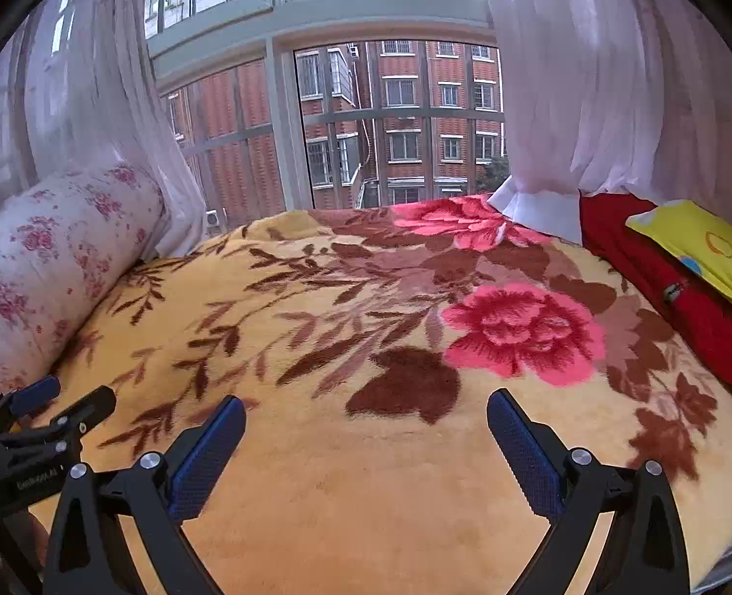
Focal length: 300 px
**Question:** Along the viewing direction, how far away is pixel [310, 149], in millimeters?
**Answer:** The depth is 646 millimeters.

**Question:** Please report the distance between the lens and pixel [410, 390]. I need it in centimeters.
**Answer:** It's roughly 25.9 centimeters from the lens.

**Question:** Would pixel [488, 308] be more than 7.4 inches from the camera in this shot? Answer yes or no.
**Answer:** Yes

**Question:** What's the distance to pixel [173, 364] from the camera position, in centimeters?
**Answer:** About 29.1 centimeters from the camera.

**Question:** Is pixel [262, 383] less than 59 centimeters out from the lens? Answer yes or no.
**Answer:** Yes

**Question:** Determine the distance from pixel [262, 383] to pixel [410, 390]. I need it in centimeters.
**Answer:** About 14.1 centimeters.

